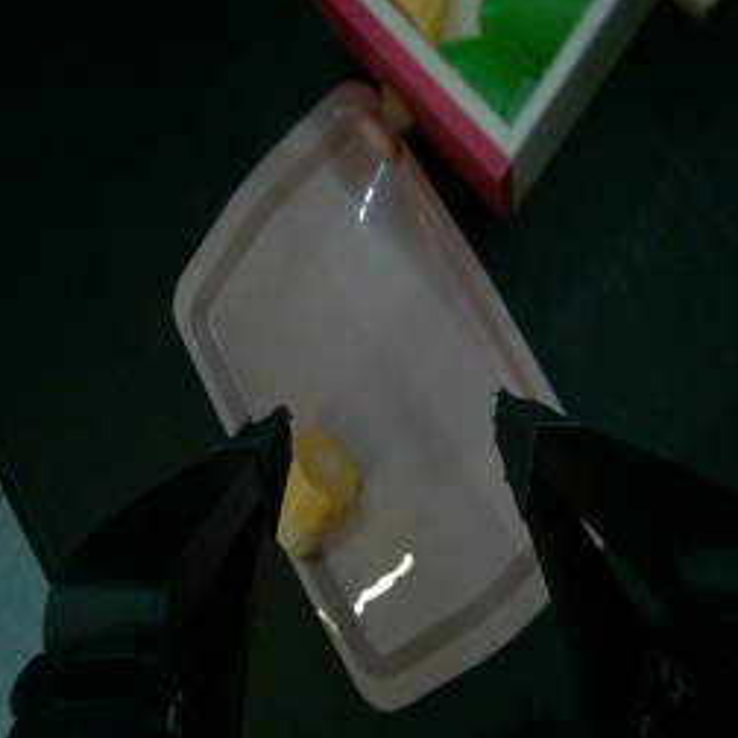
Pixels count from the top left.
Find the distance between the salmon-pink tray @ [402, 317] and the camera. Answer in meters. 0.246 meters
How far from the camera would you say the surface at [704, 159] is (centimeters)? 21.0 centimeters
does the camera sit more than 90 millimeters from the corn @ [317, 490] Yep
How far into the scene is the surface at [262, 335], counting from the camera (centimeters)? 27.0 centimeters
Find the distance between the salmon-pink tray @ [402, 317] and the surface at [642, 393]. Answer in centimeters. 11.9 centimeters
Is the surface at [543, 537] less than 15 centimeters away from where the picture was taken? Yep
